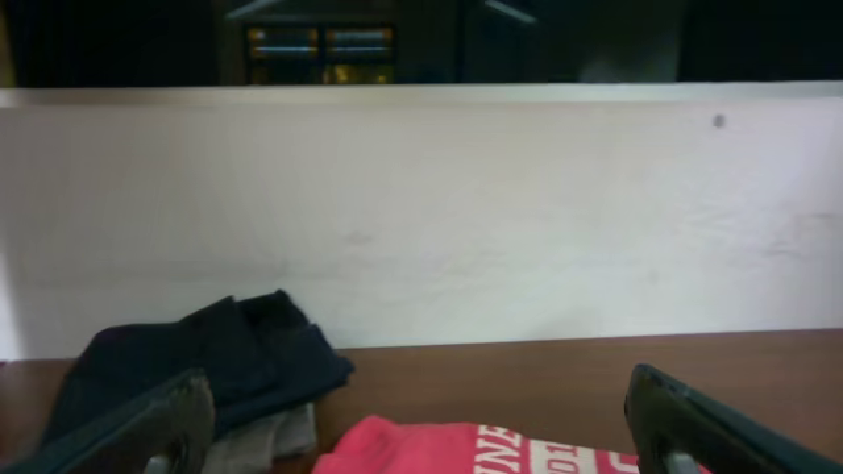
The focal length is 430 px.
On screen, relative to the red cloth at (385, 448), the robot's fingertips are higher.
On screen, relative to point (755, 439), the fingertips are higher.
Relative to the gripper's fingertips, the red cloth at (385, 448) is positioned 3 centimetres left, 28 centimetres down and 20 centimetres forward.
